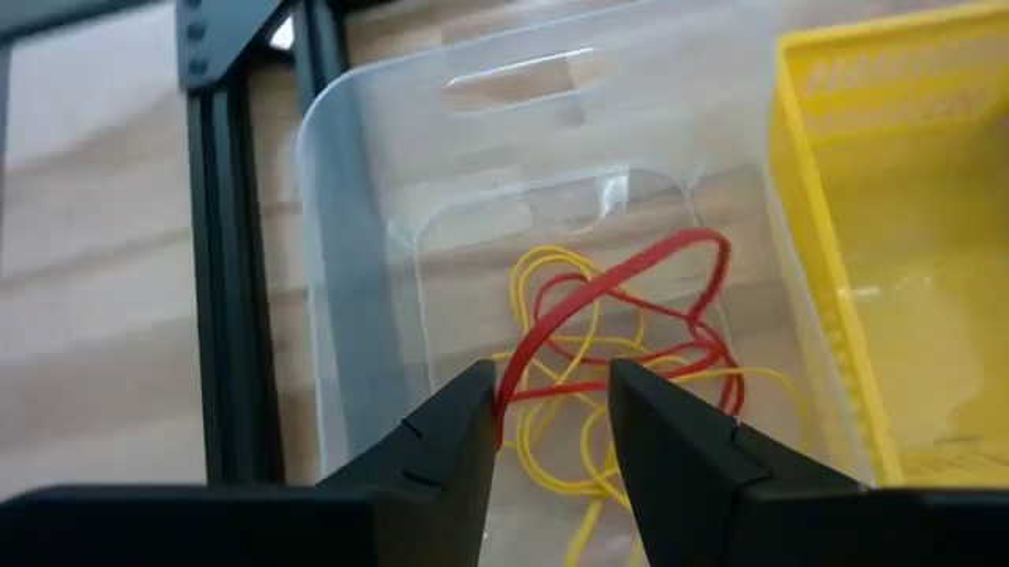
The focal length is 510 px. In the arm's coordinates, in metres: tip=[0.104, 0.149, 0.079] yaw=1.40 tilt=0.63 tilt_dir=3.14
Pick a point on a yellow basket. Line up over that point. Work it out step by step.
Yellow basket: pixel (891, 93)
Going straight down, the gripper lands at: (566, 399)
Error right in the image ≈ 0.124 m
Error up in the image ≈ 0.107 m
Image right, in the arm's axes = (cos(yaw), sin(yaw)) = (cos(1.40), sin(1.40)) = (0.170, 0.985)
Image up, in the arm's axes = (-sin(yaw), cos(yaw)) = (-0.985, 0.170)
Move = error right × image right + error up × image up = 0.124 × (0.170, 0.985) + 0.107 × (-0.985, 0.170) = (-0.084, 0.140) m
Target = tip + move = (0.104, 0.149) + (-0.084, 0.140) = (0.020, 0.289) m
Length of the move = √((-0.084)² + 0.140²) = 0.163 m
Lined up before the move (within 0.02 m)? 0.163 ≥ 0.02, so no
